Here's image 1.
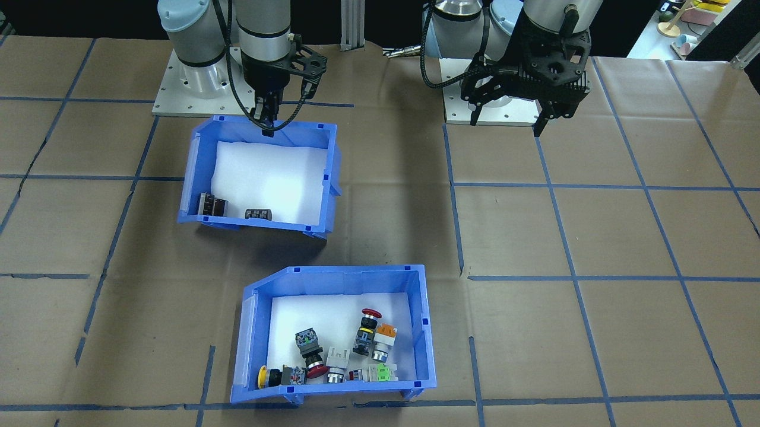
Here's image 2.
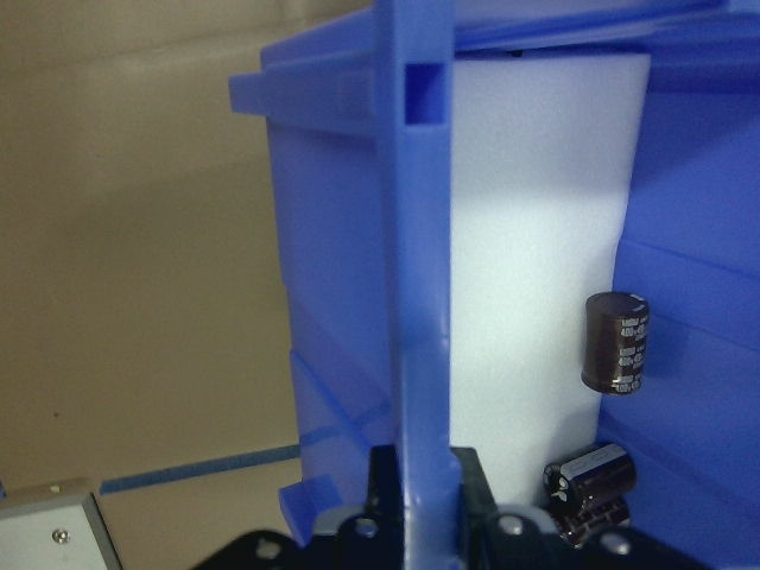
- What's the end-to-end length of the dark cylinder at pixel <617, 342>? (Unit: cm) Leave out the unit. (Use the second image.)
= 4.8
